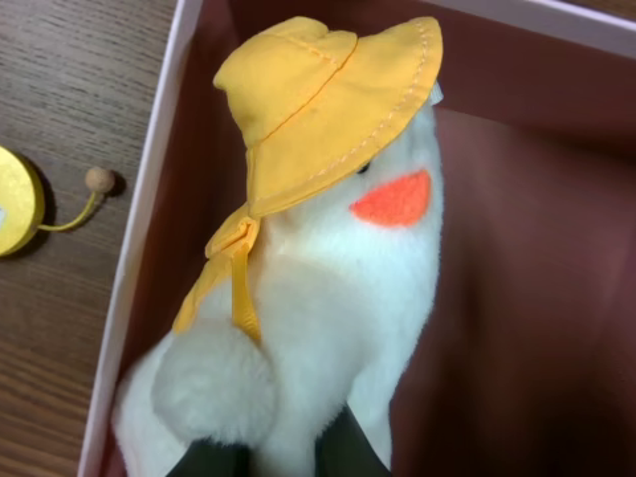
Q1. Please report the distance between the lens and the spot at (84,428). Use centimeters. No need to be exact. Leave out the unit.
A1. 19

Q2. Report the point-to-point distance between the spot at (1,369) and the spot at (92,353). Use centimeters. No need to be exact. Leave out the unit.
A2. 4

Q3. What's the distance to the spot at (261,284) from the camera position? Use centimeters. No need to be exact. Leave out the unit.
A3. 8

Q4. Quick one: depth of the spot at (92,353)? Use centimeters. No need to be exact. Leave out the unit.
A4. 19

